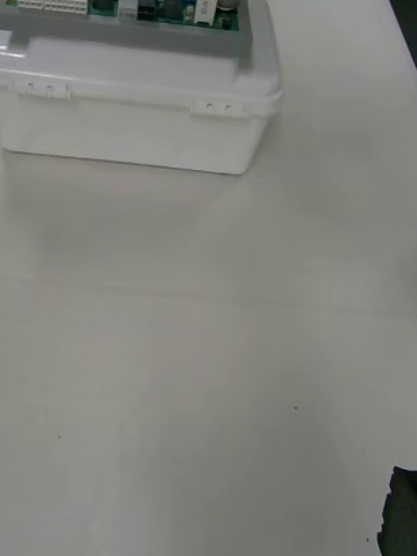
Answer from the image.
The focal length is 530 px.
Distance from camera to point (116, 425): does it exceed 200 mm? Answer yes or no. Yes
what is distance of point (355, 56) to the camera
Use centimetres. Its depth is about 67.5 cm.
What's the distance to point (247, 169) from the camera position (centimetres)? 52.4 cm, roughly.
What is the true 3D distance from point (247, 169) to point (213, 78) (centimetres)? Estimated: 13.4 cm.
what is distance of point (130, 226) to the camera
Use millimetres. Maybe 458 mm.
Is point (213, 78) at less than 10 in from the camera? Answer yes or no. No
